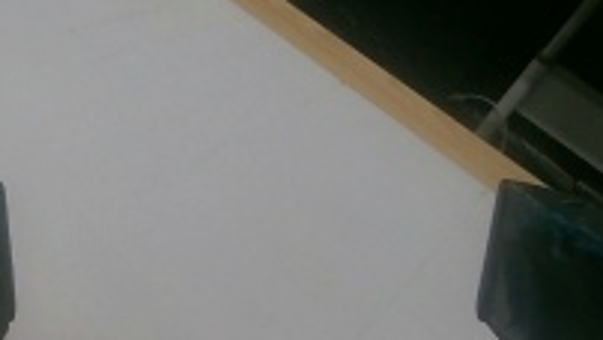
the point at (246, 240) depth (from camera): 31 cm
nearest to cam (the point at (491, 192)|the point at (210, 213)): the point at (210, 213)
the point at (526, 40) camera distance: 169 cm
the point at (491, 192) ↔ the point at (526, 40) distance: 135 cm
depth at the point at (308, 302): 30 cm
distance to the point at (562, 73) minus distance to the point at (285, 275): 136 cm
